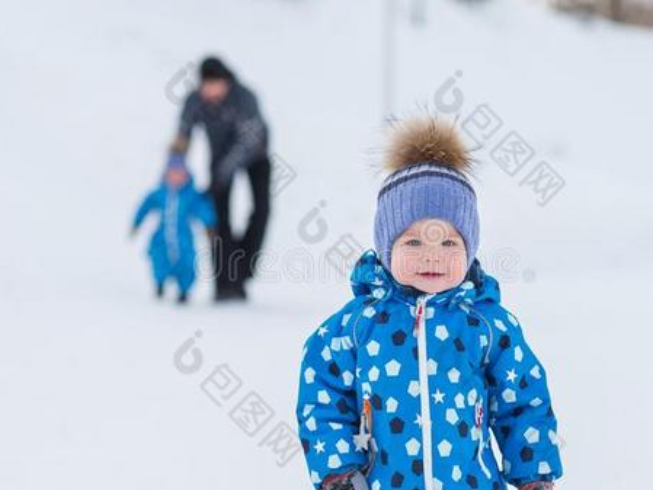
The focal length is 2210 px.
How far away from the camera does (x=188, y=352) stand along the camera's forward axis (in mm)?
12165

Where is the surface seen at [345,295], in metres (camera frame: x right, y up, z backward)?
(0.16, -0.43, -18.81)

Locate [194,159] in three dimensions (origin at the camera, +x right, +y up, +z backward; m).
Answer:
(-1.86, 1.20, -30.99)

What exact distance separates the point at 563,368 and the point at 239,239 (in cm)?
493

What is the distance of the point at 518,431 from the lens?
16.2 feet

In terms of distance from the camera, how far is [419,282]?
4.85 metres

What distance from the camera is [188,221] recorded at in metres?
16.6

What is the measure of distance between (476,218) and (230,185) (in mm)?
11146

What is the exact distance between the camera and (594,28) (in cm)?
6425

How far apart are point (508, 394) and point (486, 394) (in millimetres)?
50

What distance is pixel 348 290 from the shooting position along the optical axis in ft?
64.9

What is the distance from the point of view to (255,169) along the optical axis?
1608 cm

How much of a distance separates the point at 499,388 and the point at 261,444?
13.9 feet

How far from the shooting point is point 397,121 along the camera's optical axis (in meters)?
5.36

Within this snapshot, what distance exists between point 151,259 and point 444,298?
38.9 ft

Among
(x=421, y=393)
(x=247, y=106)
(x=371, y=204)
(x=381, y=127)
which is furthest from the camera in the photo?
(x=371, y=204)

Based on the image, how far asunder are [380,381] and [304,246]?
22.7 meters

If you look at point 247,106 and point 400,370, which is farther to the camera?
point 247,106

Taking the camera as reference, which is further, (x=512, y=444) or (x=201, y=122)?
(x=201, y=122)

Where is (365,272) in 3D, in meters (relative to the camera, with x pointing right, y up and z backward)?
(0.09, -0.06, -5.01)

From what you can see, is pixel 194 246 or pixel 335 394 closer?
pixel 335 394

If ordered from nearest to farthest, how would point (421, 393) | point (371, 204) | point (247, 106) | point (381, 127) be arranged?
point (421, 393), point (381, 127), point (247, 106), point (371, 204)

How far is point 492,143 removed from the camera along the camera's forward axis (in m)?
37.2
